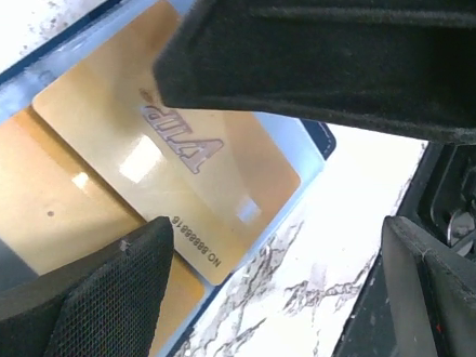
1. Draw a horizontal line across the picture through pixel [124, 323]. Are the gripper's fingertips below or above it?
Above
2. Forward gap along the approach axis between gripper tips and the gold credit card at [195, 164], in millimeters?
21 mm
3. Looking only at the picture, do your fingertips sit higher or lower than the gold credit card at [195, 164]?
Lower
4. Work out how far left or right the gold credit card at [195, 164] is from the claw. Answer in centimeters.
Left by 2.8 cm
